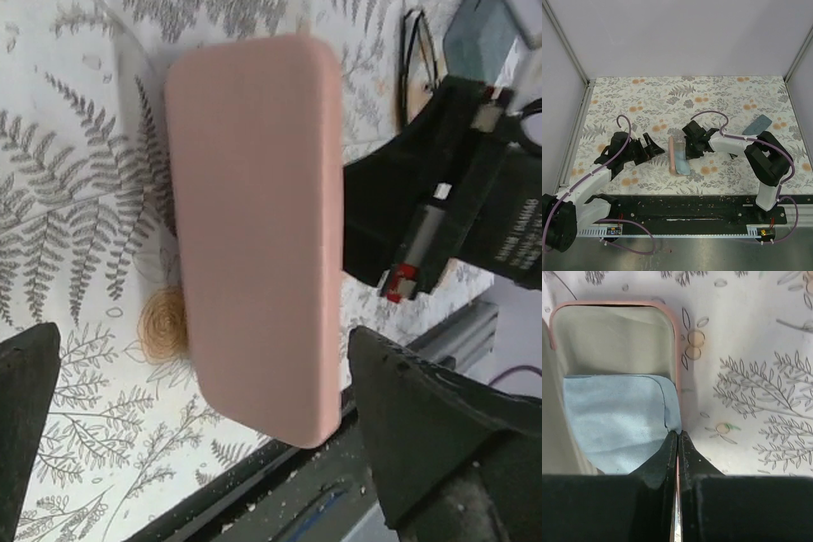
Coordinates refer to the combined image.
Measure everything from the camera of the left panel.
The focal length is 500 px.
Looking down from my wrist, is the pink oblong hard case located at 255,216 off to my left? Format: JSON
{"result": false}
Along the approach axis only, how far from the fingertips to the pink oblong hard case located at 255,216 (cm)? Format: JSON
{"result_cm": 5.7}
